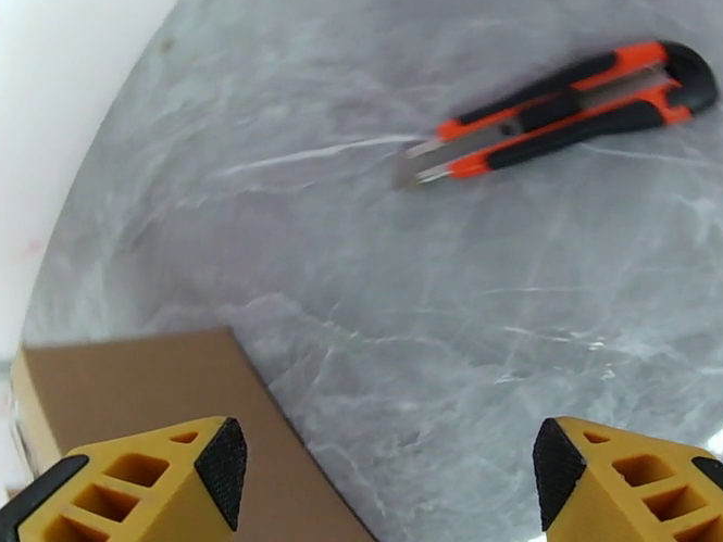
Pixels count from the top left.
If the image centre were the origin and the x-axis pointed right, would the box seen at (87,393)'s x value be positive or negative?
negative

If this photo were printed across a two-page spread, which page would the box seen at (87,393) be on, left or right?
left

